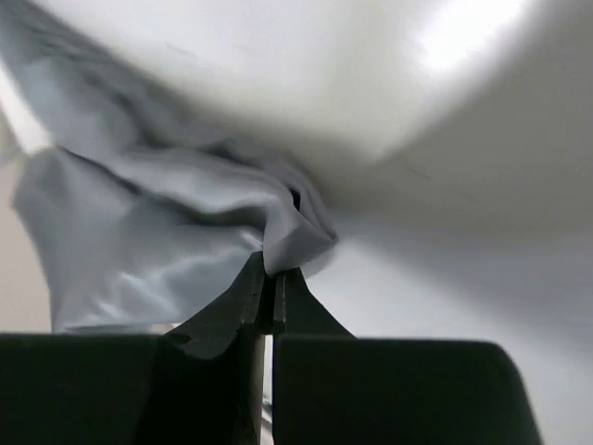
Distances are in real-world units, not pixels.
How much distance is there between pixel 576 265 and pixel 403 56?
63mm

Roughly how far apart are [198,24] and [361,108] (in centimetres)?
6.8

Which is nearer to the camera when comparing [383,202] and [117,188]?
[383,202]

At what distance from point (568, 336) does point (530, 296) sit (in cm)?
1.5

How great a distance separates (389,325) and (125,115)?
0.540 ft

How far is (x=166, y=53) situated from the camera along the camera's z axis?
0.166 m

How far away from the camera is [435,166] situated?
10.6 centimetres

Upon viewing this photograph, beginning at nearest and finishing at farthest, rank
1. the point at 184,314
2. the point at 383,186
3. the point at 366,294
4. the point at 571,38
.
the point at 571,38 < the point at 383,186 < the point at 366,294 < the point at 184,314

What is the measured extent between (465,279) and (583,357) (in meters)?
0.035

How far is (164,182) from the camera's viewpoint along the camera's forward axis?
7.34 inches

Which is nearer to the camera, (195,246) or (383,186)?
(383,186)

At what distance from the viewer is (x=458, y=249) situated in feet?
0.390

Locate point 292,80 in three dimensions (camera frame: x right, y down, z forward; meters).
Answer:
(-0.001, -0.043, 0.123)

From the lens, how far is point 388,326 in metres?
0.178

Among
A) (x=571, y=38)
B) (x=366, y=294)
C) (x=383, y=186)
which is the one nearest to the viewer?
(x=571, y=38)

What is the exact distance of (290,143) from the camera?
0.143 meters

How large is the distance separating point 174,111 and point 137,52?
1.23 inches

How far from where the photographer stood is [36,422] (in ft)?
0.097

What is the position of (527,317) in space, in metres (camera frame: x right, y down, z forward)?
(0.065, 0.027, 0.116)

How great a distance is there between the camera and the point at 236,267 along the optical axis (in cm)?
17.0

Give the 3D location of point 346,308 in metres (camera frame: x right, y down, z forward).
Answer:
(0.024, 0.041, 0.197)

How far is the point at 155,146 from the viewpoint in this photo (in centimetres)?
20.0
